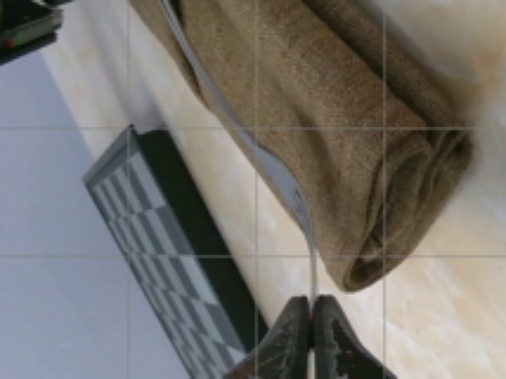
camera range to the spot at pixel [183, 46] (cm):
22
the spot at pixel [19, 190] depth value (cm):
67
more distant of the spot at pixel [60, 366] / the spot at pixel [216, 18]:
spot at pixel [60, 366]
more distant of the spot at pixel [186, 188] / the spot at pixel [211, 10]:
spot at pixel [186, 188]
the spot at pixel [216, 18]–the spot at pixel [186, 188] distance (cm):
18
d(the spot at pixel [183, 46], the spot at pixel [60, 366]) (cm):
58
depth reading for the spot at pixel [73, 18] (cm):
44
